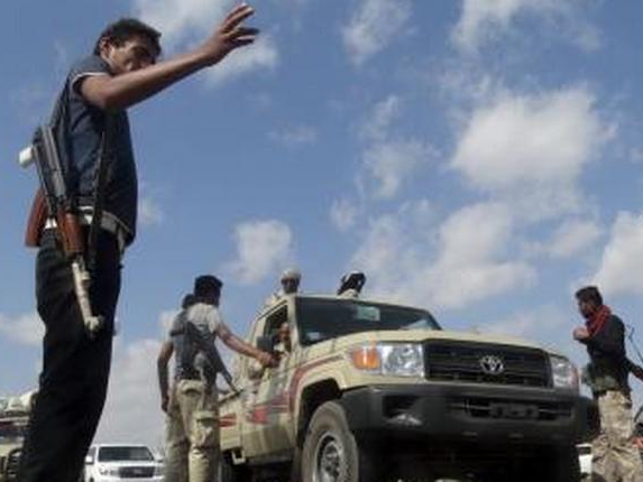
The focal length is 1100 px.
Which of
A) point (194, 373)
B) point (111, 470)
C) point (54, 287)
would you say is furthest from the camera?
point (111, 470)

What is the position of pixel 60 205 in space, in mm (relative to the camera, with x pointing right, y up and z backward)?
(-856, 116, -3587)

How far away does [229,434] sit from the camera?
1009 centimetres

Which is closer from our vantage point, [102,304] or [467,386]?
[102,304]

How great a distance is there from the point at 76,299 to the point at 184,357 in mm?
5901

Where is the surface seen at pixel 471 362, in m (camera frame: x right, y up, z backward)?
(1.08, -0.87, -7.85)

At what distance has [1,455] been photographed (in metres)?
21.5

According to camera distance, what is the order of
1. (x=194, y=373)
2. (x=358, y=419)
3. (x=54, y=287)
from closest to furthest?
(x=54, y=287), (x=358, y=419), (x=194, y=373)

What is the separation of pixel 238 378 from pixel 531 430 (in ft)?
11.3

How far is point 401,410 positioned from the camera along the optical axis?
24.4 feet

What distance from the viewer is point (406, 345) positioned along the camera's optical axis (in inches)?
305

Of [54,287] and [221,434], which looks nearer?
[54,287]

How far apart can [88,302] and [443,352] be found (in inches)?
185

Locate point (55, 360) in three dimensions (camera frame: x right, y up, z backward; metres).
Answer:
(-0.83, -0.37, -3.44)

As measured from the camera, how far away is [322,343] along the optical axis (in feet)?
27.6

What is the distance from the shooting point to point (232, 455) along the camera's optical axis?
32.9ft

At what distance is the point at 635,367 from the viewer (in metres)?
10.2

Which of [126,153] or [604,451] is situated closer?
[126,153]

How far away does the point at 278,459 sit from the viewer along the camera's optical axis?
29.3 feet

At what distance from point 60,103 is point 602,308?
7428 millimetres

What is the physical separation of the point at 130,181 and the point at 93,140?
7.3 inches

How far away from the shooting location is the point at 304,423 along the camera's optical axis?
8.36 metres

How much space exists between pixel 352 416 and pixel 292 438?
121 cm
